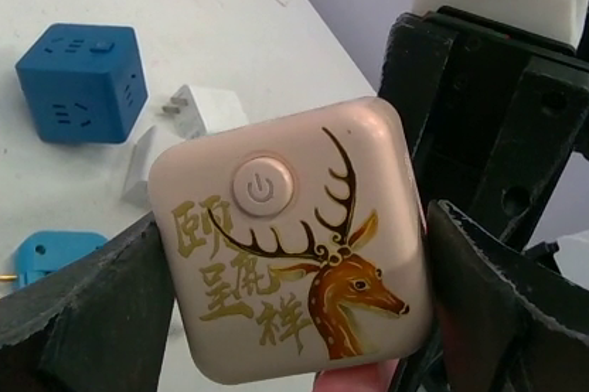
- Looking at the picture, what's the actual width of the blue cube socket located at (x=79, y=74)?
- 80 mm
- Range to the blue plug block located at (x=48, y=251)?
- 313 mm
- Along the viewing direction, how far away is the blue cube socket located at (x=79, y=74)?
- 335 mm
